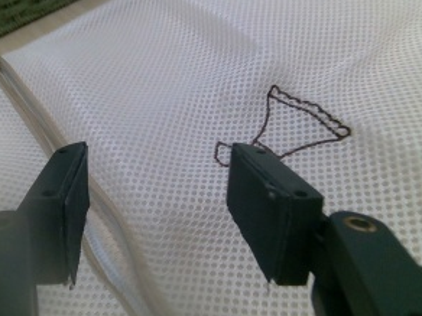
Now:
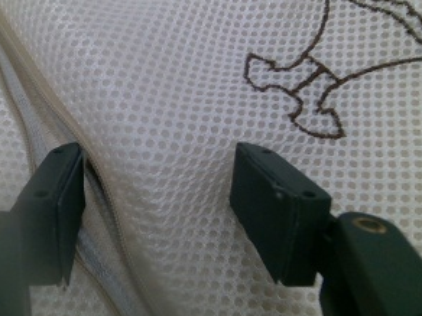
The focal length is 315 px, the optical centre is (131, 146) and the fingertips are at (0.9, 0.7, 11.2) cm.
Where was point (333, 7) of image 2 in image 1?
[272, 108]
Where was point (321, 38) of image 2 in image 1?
[265, 129]
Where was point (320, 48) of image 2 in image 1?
[264, 136]
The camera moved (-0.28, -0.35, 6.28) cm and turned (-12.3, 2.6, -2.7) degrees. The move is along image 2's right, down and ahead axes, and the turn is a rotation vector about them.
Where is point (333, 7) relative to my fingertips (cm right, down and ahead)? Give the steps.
Match in image 1: (272, 108)
Lens distortion: small
Without the rotation = (272, 108) rotated by (12.3, -2.6, 2.7) degrees = (265, 45)
Disparity in x = 265 - 333 = -68 px
Pixels from centre = 265 - 131 = 134 px
Depth = (focal length × move right - pixels from centre × move ahead) / disparity = (315 × (-0.28) - 134 × 6.28) / (-68) = (-88.2 - 841.52) / (-68) = -929.72 / (-68) = 13.7 cm
Right of the camera = (x - centre x) × depth / focal length = (333 - 131) × 13.7 / 315 = 8.8 cm
Down from the camera = (y - centre y) × depth / focal length = (7 - 146) × 13.7 / 315 = -6.0 cm
Offset = (right, down, depth) - fingertips = (8.8, -6.0, 13.7) - (0.9, 0.7, 11.2) = (7.9, -6.7, 2.5) cm
Between the fingers? no
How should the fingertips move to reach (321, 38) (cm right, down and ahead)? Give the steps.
Match in image 1: (265, 129)
Lens distortion: small
Without the rotation = (265, 129) rotated by (12.3, -2.6, 2.7) degrees = (255, 67)
Disparity in x = 255 - 321 = -66 px
Pixels from centre = 255 - 131 = 124 px
Depth = (focal length × move right - pixels from centre × move ahead) / disparity = (315 × (-0.28) - 124 × 6.28) / (-66) = (-88.2 - 778.72) / (-66) = -866.92 / (-66) = 13.1 cm
Right of the camera = (x - centre x) × depth / focal length = (321 - 131) × 13.1 / 315 = 7.9 cm
Down from the camera = (y - centre y) × depth / focal length = (38 - 146) × 13.1 / 315 = -4.5 cm
Offset = (right, down, depth) - fingertips = (7.9, -4.5, 13.1) - (0.9, 0.7, 11.2) = (7.0, -5.2, 1.9) cm
Between the fingers? no
